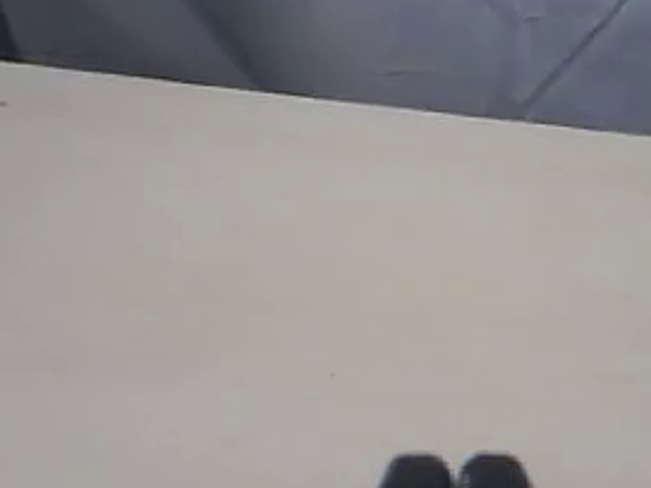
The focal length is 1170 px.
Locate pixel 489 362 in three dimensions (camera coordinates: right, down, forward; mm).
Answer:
(72, 52, 515)

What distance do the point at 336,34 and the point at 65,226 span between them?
38.9cm

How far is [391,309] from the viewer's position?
541 mm

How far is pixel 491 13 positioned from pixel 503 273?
355 mm

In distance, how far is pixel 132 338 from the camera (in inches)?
20.04

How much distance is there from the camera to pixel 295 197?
61.2 centimetres

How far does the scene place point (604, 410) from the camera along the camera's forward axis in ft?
1.629

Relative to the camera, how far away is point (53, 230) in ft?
1.867

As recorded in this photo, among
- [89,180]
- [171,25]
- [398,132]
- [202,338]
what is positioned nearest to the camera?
[202,338]

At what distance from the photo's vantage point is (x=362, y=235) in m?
0.589

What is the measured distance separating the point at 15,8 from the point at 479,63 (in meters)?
0.378

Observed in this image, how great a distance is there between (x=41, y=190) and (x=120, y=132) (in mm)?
69

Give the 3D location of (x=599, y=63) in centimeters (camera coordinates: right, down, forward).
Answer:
(20.9, -13.8, 88.2)

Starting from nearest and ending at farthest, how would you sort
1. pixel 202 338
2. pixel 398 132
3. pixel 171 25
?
pixel 202 338, pixel 398 132, pixel 171 25

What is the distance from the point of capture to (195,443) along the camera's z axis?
0.462 m

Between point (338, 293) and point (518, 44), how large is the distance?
40.3 centimetres

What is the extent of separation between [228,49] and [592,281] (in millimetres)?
455

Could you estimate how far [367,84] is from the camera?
926mm

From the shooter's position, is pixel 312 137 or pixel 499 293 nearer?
pixel 499 293

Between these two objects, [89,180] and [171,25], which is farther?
[171,25]

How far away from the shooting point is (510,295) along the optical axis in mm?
559

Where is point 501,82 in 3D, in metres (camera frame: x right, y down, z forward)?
(0.136, -0.126, 0.904)
